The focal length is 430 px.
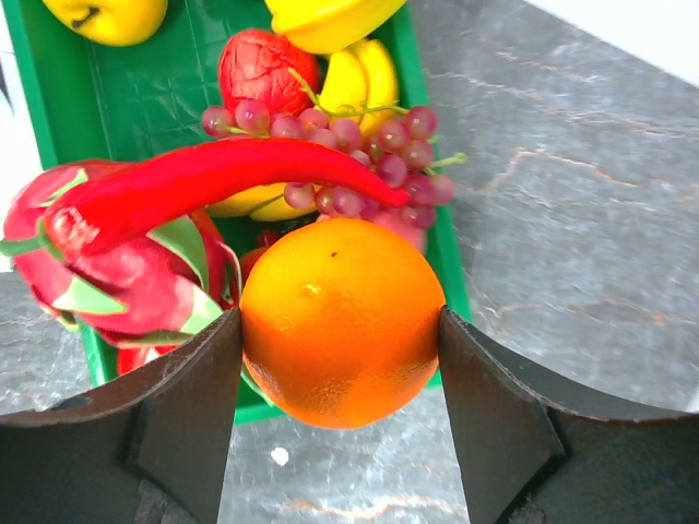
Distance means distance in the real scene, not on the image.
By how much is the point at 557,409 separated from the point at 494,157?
289 millimetres

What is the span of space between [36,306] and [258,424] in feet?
0.654

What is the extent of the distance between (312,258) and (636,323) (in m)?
0.308

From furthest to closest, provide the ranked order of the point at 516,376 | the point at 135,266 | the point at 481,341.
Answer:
the point at 135,266
the point at 481,341
the point at 516,376

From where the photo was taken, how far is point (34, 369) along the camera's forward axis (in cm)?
33.8

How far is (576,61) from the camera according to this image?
32.0cm

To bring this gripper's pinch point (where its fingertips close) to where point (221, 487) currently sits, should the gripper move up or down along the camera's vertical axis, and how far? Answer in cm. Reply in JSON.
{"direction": "down", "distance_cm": 4.0}

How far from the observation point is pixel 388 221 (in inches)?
9.92

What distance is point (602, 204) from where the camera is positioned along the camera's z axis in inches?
12.78

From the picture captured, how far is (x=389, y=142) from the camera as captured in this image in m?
0.235

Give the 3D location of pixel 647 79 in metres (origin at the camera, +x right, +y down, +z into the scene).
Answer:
(0.227, -0.139, 0.319)

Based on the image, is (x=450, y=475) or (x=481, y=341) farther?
(x=450, y=475)

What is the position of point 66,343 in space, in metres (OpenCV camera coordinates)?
(-0.224, 0.064, 0.336)

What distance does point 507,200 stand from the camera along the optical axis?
32.6cm

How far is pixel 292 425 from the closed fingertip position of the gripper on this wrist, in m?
0.221

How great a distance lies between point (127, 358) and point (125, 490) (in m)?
0.227

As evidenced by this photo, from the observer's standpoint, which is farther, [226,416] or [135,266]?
[135,266]

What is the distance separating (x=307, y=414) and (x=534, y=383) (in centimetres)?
7.8

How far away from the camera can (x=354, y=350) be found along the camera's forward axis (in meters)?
0.128

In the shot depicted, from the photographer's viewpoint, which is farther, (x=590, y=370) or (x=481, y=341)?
(x=590, y=370)

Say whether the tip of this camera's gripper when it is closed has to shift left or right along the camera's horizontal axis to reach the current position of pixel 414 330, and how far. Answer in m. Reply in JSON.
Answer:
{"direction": "right", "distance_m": 0.023}

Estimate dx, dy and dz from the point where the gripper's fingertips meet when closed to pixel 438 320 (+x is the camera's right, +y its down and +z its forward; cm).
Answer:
(3.2, -0.2, -0.6)

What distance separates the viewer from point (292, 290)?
132 millimetres

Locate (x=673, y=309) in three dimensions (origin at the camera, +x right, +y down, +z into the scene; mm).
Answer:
(253, 36, 328)

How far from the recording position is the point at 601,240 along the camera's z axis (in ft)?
1.070

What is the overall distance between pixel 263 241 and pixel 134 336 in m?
0.113

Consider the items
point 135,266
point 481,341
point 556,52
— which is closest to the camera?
point 481,341
